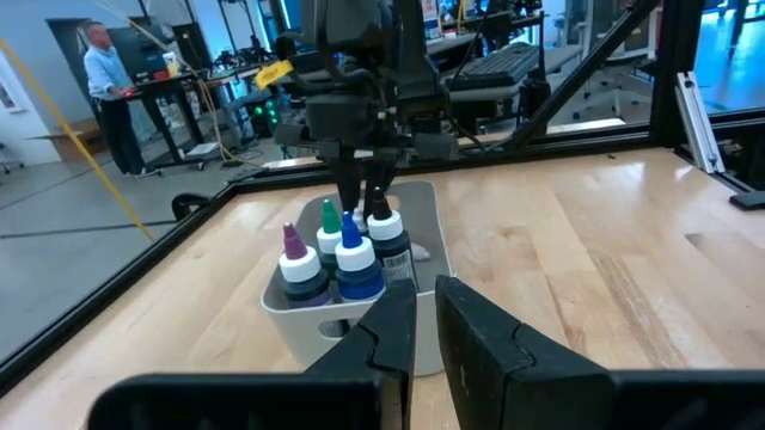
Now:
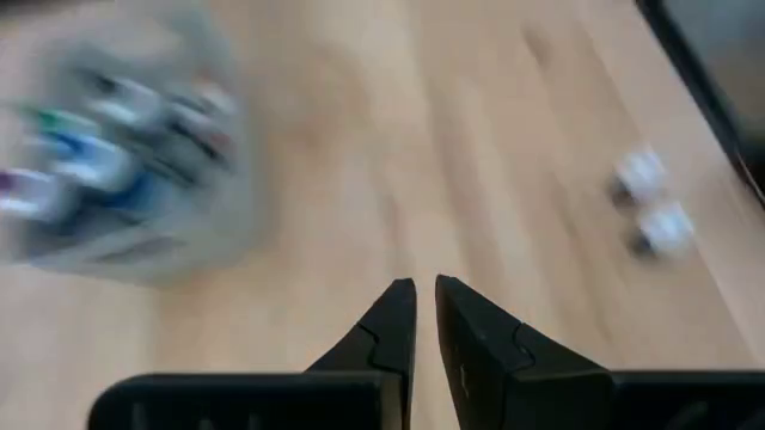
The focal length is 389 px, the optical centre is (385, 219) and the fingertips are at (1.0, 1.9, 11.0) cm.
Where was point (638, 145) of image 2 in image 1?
out of view
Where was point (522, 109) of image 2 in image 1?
[687, 274]
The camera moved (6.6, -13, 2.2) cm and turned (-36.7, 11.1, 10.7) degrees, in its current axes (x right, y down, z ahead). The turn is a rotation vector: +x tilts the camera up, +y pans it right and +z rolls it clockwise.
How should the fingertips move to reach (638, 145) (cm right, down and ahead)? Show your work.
Same point in image 1: out of view, so can't triangulate
Estimated depth ≈ 27.5 cm
Right of the camera ≈ 18.2 cm
Down from the camera ≈ -5.3 cm
Offset = (right, down, depth) − fingertips = (18.2, -5.3, 27.5) − (1.0, 1.9, 11.0) = (17.2, -7.2, 16.5) cm
Between the fingers? no
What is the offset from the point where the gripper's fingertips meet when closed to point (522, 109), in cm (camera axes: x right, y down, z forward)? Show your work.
Same point in image 1: (687, 274)
Lens distortion: small
Without the rotation = (687, 274) rotated by (36.7, -11.1, -10.7) degrees = (598, -40)
Shift in y = -40 − 109 = -149 px
Pixels from centre = -40 − 219 = -259 px
Depth = (focal length × move down − pixels from centre × move ahead) / shift = (389 × (-13) − (-259) × 2.2) / (-149) = (-5057 − (-569.8)) / (-149) = -4487.2 / (-149) = 30.1 cm
Right of the camera = (x − centre x) × depth / focal length = (522 − 385) × 30.1 / 389 = 10.6 cm
Down from the camera = (y − centre y) × depth / focal length = (109 − 219) × 30.1 / 389 = -8.5 cm
Offset = (right, down, depth) − fingertips = (10.6, -8.5, 30.1) − (1.0, 1.9, 11.0) = (9.6, -10.4, 19.1) cm
Between the fingers? no
